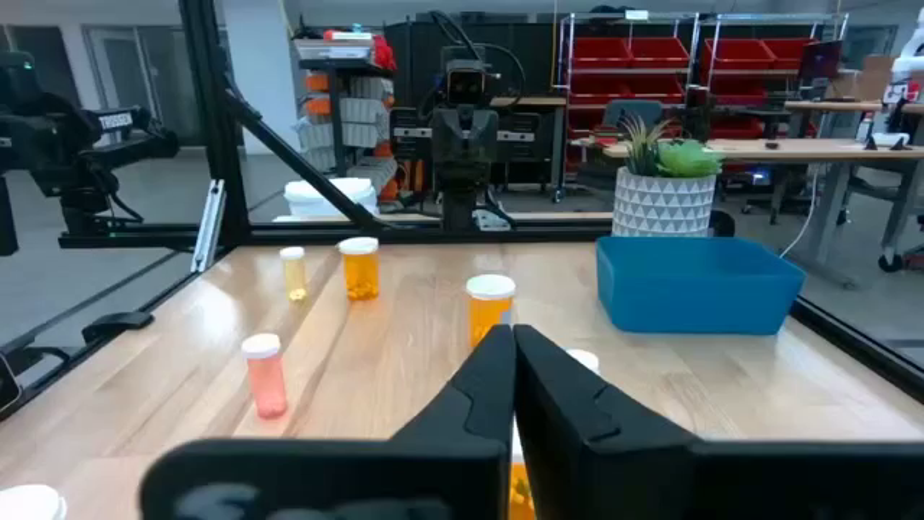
Someone faces the lens and wants the bottle at 262,345. Starting from the cap at 485,286, which way should they reach, their right or left?
Answer: right
Which vertical edge of the picture, right or left, is furthest from the blue bin at 690,286?
Answer: left
Is the bottle at 262,345 inside a full-height crop that spans from the image's right edge to the gripper?
Answer: no
